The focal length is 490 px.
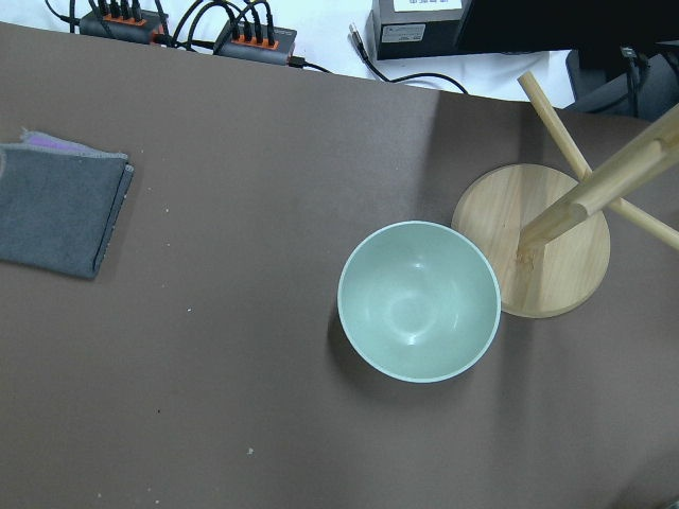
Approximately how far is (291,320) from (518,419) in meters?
0.22

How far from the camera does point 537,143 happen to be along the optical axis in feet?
1.64

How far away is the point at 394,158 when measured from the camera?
49.6 cm

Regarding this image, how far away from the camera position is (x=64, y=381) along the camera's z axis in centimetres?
44.2

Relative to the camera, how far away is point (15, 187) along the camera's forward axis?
0.48m

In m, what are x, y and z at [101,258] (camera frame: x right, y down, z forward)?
(-0.228, 0.005, 0.467)

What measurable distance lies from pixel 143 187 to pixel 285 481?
1.013ft

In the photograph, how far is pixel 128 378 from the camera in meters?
0.44

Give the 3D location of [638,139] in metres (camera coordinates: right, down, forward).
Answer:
(0.166, -0.064, 0.274)

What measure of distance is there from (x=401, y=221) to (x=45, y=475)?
39.1 centimetres

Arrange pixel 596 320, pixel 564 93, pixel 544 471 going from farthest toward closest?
1. pixel 564 93
2. pixel 596 320
3. pixel 544 471

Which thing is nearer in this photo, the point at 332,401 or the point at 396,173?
the point at 332,401

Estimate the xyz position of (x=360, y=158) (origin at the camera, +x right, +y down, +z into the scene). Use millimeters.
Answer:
(20, -95, 496)

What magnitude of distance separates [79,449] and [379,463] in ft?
0.86

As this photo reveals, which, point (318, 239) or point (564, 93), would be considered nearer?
point (318, 239)

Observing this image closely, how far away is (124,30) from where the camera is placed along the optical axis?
0.60 m

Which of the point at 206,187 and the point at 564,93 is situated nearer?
the point at 206,187

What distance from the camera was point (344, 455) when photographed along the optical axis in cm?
42.7

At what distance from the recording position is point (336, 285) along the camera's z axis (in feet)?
1.52

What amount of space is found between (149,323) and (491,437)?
326mm

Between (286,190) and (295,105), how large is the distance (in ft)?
0.31

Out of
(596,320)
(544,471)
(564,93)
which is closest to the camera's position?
(544,471)

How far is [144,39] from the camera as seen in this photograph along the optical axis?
1.980 ft
